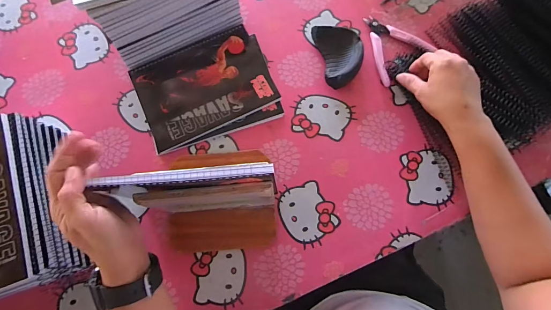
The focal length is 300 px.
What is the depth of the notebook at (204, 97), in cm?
46.7
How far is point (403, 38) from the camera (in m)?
0.46
